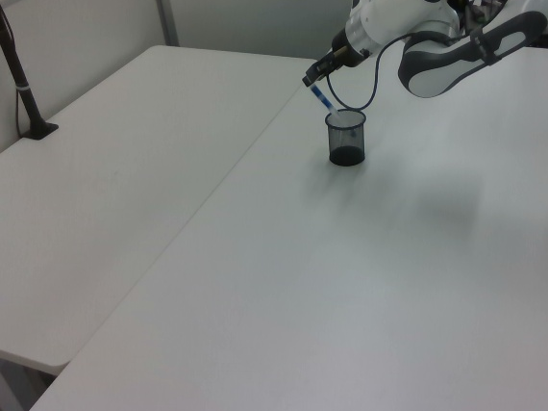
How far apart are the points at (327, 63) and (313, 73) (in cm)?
3.5
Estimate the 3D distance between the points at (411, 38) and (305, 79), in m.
0.275
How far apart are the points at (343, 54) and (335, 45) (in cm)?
2.6
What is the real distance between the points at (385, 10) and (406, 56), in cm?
8.8
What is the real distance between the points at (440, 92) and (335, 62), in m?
0.232
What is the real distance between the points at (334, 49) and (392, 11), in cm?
17.1
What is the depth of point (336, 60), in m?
1.155
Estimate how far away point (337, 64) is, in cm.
118.4
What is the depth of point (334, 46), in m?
1.147
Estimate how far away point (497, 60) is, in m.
0.976
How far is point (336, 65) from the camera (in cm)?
118.6
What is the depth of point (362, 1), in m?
1.108
